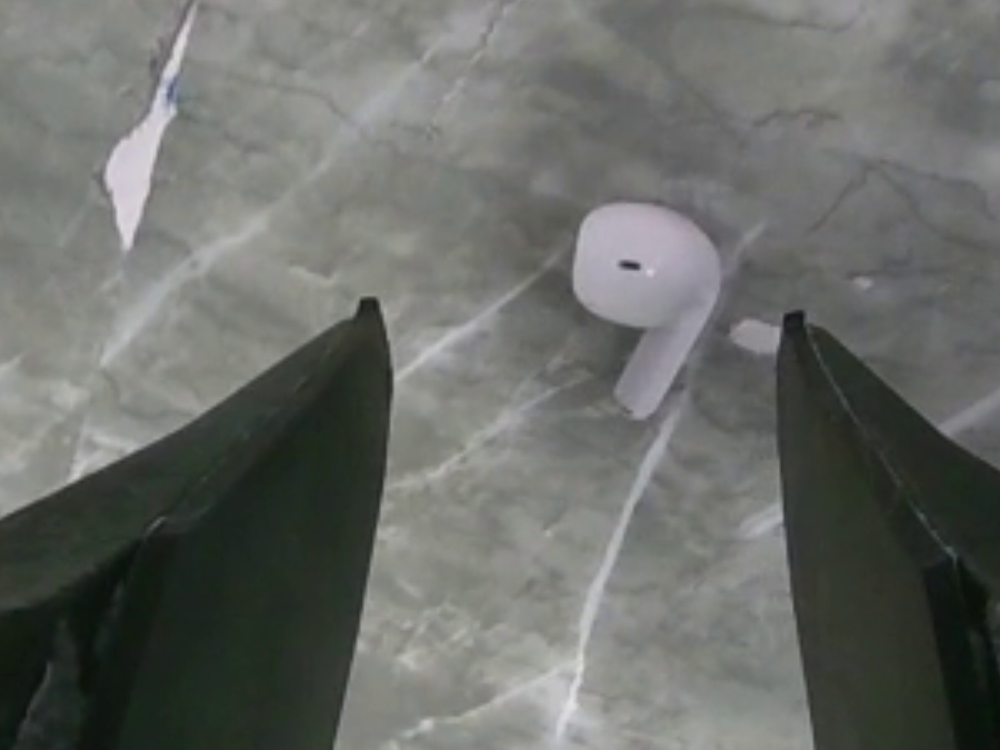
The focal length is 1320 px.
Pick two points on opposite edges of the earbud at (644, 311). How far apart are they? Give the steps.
Real size ≈ 1.6 cm
Opposite edges: (591, 311), (711, 311)
Size in pixels = 711 - 591 = 120 px
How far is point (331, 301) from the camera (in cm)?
18.2
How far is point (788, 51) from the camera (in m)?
0.155
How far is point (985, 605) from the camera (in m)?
0.071
